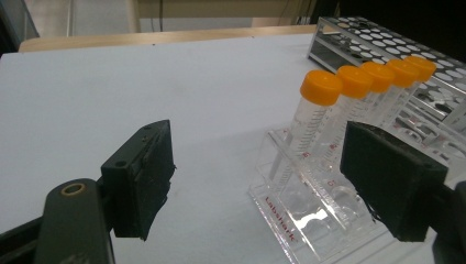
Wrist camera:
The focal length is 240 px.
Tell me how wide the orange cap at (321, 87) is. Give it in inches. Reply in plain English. The real-world width of the orange cap at (321, 87) is close to 0.8 in.
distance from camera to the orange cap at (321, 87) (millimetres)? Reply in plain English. The distance from the camera to the orange cap at (321, 87) is 124 mm.
